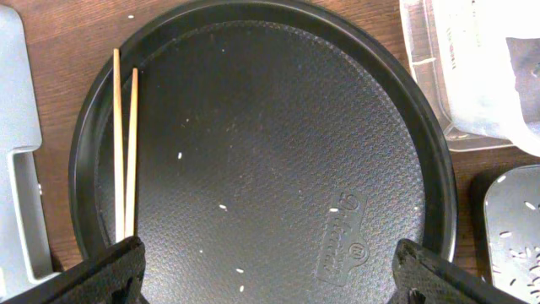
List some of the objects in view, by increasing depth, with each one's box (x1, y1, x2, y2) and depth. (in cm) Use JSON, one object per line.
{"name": "clear plastic container", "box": [400, 0, 540, 155], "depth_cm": 13.7}
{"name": "round black tray", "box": [69, 0, 456, 302], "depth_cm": 24.1}
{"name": "wooden stick", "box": [125, 68, 138, 237], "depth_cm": 28.4}
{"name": "wooden stick", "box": [113, 49, 125, 242], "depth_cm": 28.9}

